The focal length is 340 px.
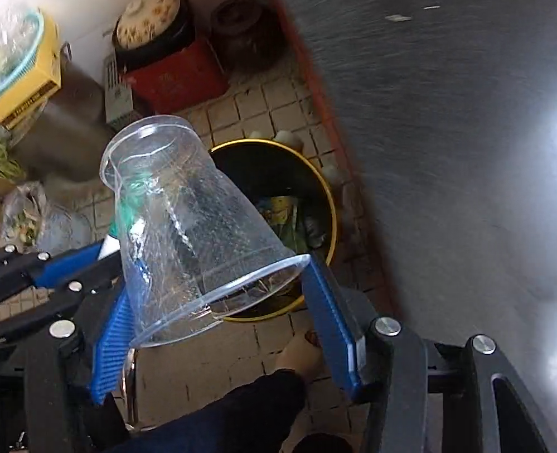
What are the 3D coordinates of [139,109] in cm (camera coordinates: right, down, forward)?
(-43.8, -36.6, 97.3)

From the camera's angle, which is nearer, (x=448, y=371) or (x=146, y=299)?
(x=448, y=371)

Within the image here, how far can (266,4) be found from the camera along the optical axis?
913mm

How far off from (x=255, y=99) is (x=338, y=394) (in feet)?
2.961

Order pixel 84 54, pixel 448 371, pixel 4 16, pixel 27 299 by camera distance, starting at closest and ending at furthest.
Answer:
pixel 448 371
pixel 4 16
pixel 84 54
pixel 27 299

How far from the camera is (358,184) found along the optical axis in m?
0.159

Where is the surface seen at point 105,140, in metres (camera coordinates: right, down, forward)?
(-0.574, -0.279, 1.008)

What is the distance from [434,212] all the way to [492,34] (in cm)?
11.5

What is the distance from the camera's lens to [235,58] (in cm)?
93.3

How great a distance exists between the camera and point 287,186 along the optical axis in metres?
0.597

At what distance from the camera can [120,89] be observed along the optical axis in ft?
3.147

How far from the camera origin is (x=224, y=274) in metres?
0.096

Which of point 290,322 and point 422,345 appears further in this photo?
point 290,322

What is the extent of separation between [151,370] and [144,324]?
1.011 meters

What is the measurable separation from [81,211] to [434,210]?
1220 millimetres

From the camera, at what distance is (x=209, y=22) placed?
0.924 metres

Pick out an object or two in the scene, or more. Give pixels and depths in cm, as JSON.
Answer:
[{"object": "bin", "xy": [279, 169], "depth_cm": 53.0}]

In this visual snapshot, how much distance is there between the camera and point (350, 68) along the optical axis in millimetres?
164
